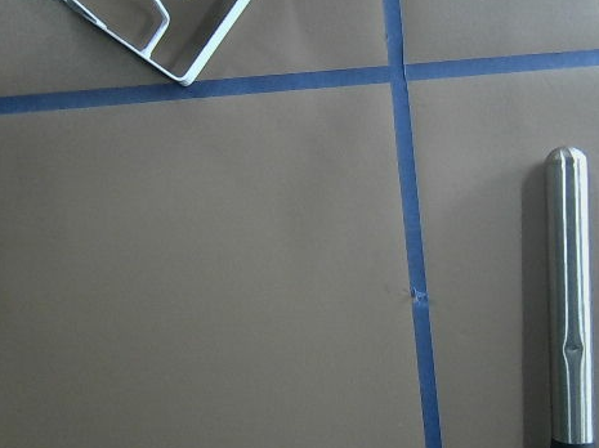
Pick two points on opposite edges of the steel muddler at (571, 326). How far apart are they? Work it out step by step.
Actual span ≈ 2.4 cm
Endpoints: (551, 326), (593, 326)
Span in pixels = 593 − 551 = 42 px
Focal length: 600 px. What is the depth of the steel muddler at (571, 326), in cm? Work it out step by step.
Depth = focal length × actual span ÷ span in pixels = 600 × 2.4 ÷ 42 = 34.3 cm
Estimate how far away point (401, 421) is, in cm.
35.9
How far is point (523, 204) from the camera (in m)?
0.361
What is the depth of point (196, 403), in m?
0.348
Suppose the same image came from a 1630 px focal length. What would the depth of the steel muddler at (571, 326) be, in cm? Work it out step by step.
Depth = focal length × actual span ÷ span in pixels = 1630 × 2.4 ÷ 42 = 93.1 cm
